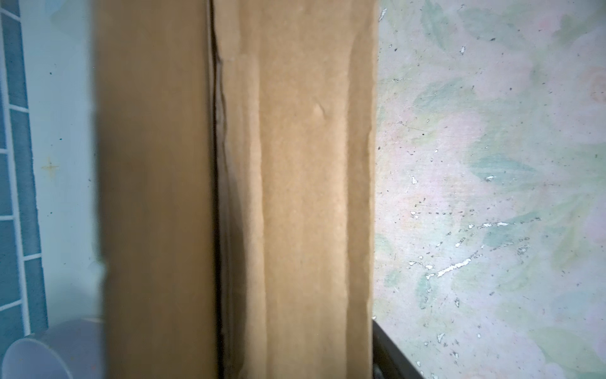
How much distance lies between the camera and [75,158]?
30.2cm

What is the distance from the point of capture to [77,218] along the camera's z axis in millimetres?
310

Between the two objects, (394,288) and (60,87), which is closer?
(394,288)

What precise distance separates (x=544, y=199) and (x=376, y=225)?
0.468 feet

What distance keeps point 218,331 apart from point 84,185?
373 mm

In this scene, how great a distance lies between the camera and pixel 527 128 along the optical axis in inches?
7.35

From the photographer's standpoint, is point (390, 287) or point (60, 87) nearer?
point (390, 287)

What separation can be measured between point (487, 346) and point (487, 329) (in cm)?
1.7

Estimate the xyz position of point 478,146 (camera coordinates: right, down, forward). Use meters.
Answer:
(0.170, -0.052, 0.195)

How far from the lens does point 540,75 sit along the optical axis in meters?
0.182

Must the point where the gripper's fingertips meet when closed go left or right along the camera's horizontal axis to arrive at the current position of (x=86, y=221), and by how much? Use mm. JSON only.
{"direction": "left", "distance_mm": 301}

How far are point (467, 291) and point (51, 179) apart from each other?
1.813 ft

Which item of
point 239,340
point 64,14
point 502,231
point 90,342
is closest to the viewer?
point 239,340

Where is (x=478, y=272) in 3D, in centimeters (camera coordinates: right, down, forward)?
(17.6, 5.8, 20.3)

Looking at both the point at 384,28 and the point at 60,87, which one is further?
the point at 60,87

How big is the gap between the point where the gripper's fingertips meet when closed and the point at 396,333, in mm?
185

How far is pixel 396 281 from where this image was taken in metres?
0.220

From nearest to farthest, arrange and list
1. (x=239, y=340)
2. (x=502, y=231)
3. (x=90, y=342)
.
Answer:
(x=239, y=340) < (x=502, y=231) < (x=90, y=342)

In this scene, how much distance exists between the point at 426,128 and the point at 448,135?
0.067 feet

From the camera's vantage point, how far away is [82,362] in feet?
0.775

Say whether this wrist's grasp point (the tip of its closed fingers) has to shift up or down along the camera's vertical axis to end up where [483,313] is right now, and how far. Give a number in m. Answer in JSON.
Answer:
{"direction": "down", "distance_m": 0.045}

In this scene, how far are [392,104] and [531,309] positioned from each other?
8.68 inches

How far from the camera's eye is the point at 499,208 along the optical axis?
0.196m

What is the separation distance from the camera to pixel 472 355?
0.690 feet

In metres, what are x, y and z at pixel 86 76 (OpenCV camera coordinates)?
(-0.279, -0.165, 0.286)

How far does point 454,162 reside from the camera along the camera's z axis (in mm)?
200

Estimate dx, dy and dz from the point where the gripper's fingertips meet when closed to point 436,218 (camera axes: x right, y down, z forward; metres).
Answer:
(0.139, -0.040, 0.113)
